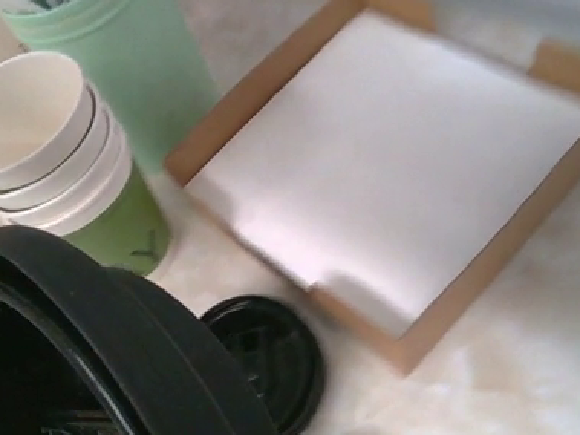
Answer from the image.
- Find the depth of the point at (357, 356).
- About 36.2 cm.
- Depth to the cardboard tray at pixel (410, 156), please.
- Roughly 39.5 cm.
- The point at (225, 251) further away than the lid at pixel (121, 403)? (Y/N)
- Y.
- In this picture, how far from the camera is the point at (433, 307)?
- Depth: 31.0 cm.
- Relative to the camera, is the point at (560, 287) farther off than the point at (132, 409)? (Y/N)
- Y.
- which is deeper the point at (218, 204) or the point at (409, 423)
- Probably the point at (218, 204).
